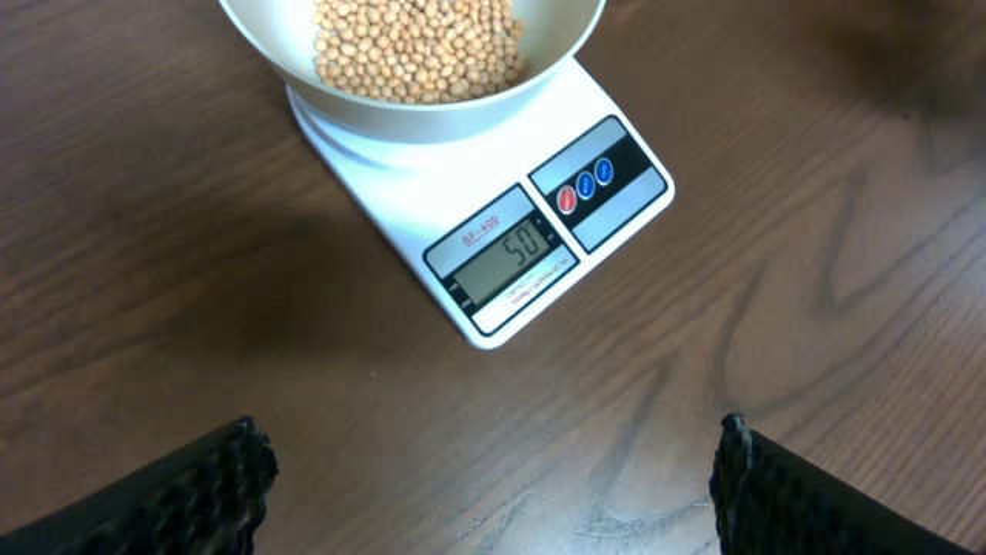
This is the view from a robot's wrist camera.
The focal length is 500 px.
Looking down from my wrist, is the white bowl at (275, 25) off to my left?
yes
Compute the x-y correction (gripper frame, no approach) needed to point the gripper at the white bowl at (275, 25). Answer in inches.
You'd move 4.2in to the left and 3.0in up.
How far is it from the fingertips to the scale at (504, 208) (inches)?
7.4in away.
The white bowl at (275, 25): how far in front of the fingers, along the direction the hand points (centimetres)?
19.4cm or so.
